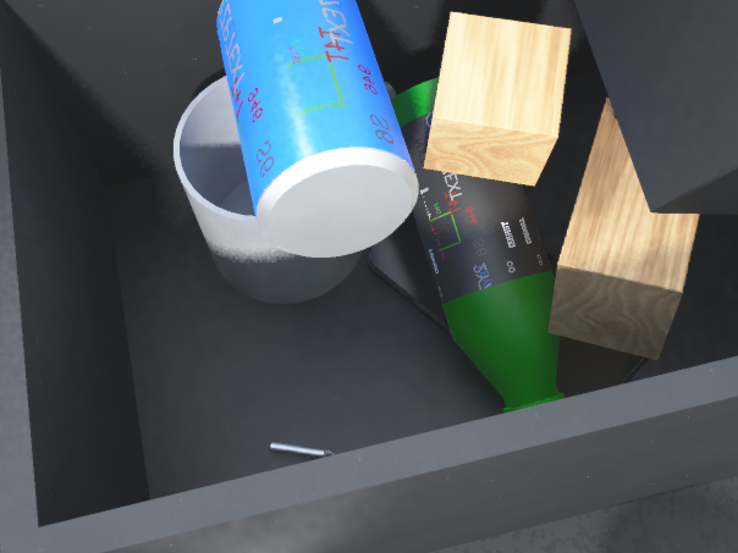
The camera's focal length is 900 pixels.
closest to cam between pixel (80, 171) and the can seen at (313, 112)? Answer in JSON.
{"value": "can seen at (313, 112)"}
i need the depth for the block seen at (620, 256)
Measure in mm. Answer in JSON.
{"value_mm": 375}
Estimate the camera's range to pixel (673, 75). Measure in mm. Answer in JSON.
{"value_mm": 315}
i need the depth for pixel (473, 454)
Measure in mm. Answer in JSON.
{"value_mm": 288}
